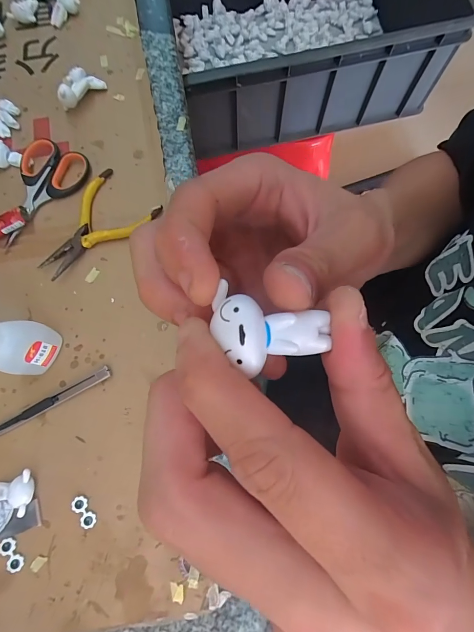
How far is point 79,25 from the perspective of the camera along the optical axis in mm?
384

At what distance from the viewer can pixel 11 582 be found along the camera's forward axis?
0.260 m

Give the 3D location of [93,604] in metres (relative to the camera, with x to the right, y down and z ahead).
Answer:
(-0.114, 0.228, 0.254)

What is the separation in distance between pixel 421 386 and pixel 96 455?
27.5 cm

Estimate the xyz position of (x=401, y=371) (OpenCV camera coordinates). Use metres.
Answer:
(0.133, 0.045, 0.261)

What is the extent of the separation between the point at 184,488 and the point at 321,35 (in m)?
0.857

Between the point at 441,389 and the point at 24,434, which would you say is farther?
the point at 24,434

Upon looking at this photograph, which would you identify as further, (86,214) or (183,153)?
(183,153)

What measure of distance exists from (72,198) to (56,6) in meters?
0.247

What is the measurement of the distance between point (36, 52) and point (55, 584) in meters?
0.546

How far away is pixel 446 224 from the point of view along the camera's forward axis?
266 mm

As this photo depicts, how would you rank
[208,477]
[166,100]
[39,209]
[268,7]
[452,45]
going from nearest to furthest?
[208,477] → [39,209] → [166,100] → [452,45] → [268,7]

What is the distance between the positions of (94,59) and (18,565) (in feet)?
1.687

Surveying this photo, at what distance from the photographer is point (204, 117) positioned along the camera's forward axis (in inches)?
21.11

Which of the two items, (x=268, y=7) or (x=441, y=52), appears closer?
(x=441, y=52)

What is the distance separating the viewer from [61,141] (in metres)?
0.354

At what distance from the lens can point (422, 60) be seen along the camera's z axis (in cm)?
50.8

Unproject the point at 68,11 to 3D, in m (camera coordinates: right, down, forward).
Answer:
(-0.199, -0.359, 0.380)

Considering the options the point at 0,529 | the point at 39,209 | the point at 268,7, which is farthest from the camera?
the point at 268,7

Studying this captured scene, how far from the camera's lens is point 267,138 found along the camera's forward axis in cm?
60.7

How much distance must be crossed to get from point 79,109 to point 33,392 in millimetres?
307

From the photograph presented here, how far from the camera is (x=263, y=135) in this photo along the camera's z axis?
59.9 cm

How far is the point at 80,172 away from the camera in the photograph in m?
0.341
